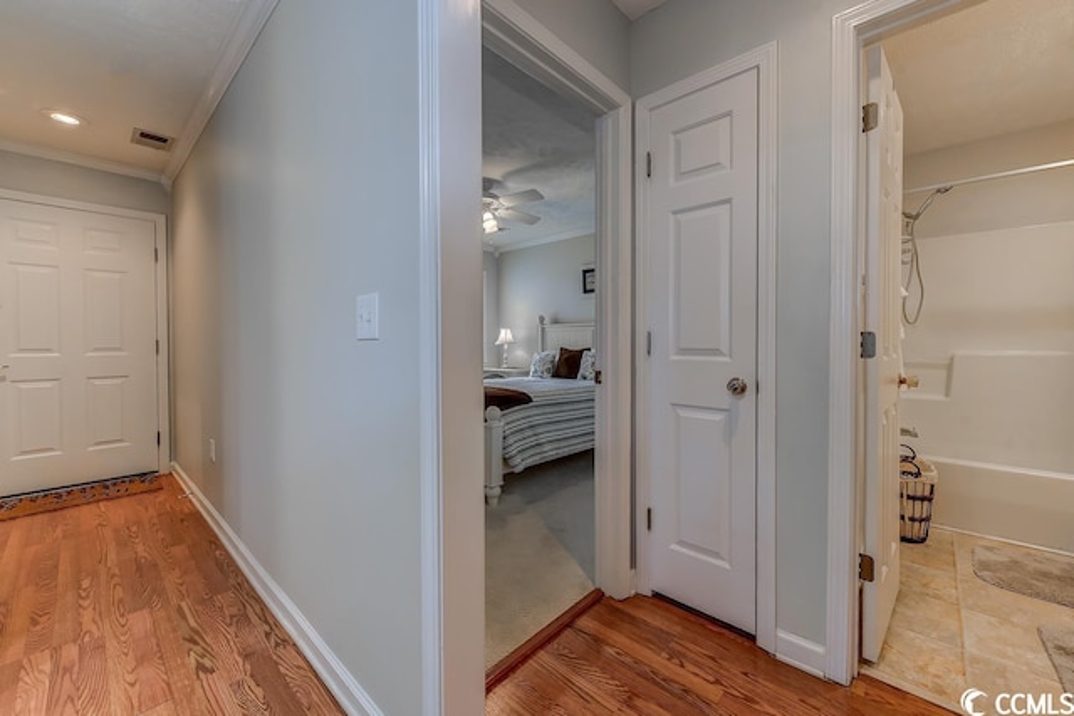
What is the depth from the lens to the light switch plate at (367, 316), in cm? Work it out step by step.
Edges: (367, 293), (367, 340)
Physical span across the line of sight: about 12.0 cm
Span in pixels = 340 - 293 = 47 px
Focal length: about 430 px
Depth = focal length * physical span / span in pixels = 430 * 12.0 / 47 = 109.8 cm
